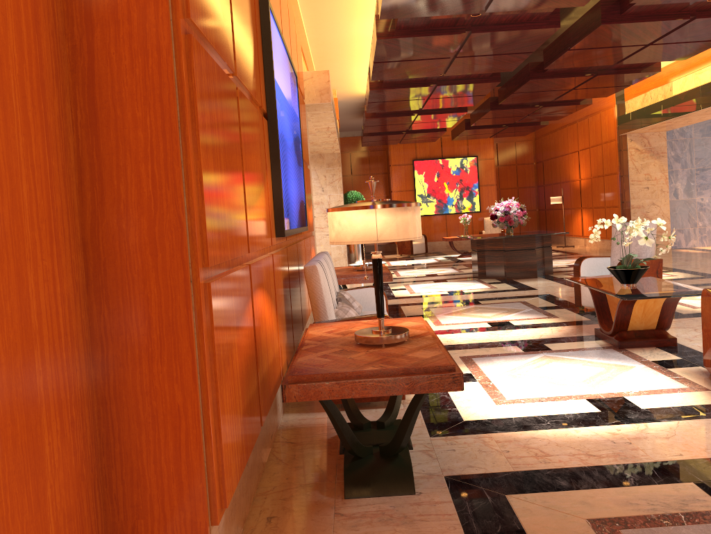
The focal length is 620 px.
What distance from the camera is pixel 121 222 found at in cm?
192

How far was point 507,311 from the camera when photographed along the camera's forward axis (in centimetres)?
723

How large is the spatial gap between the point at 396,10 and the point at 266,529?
5184mm

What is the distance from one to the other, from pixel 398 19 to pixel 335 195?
299 inches

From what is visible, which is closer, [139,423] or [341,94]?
[139,423]

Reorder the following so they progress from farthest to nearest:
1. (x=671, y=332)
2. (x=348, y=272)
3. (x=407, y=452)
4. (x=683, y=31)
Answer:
(x=683, y=31) → (x=348, y=272) → (x=671, y=332) → (x=407, y=452)

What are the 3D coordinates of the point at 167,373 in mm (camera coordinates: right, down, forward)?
(-591, 411, 1937)

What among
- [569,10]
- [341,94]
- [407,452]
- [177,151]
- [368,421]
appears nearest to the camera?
[177,151]

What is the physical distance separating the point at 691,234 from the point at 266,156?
13.7m

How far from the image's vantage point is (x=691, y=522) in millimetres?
2300

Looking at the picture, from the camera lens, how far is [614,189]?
590 inches

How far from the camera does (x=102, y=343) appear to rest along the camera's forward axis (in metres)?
1.93

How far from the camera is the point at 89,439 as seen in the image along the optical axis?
1.88 metres

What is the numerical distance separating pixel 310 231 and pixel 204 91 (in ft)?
16.0

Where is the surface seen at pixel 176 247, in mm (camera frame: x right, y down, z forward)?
(-561, 15, 1922)

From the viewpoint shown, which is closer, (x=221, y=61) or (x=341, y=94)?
(x=221, y=61)

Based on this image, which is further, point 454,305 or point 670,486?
point 454,305

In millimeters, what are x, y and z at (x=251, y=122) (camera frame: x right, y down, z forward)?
(-524, -599, 3087)

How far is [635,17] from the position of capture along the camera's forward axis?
7220 mm

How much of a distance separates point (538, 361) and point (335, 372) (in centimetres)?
282

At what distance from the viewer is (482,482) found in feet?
9.03

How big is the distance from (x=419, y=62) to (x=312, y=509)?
6.95 m

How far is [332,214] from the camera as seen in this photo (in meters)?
2.88
